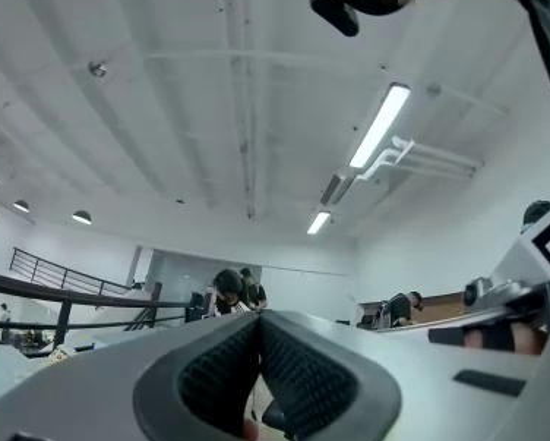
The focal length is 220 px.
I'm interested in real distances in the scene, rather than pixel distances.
As the crow flies, the spot at pixel (236, 123) to the spot at pixel (284, 289) is 13.0 ft.
The distance between the lens and the spot at pixel (236, 123) is 9.1 ft.
Measured from the camera, the spot at pixel (331, 286) is 17.7 ft away.
The Euclidean distance from the spot at pixel (318, 157) to the spot at pixel (331, 286) measures 11.2 ft.
The distance of the spot at pixel (347, 142) from the spot at pixel (277, 211) is about 8.9 ft.
The z-distance from the camera to the spot at pixel (277, 211) is 17.5 ft.
Between the spot at pixel (347, 142) and the spot at pixel (160, 270), the nearer to the camera turns out to be the spot at pixel (347, 142).
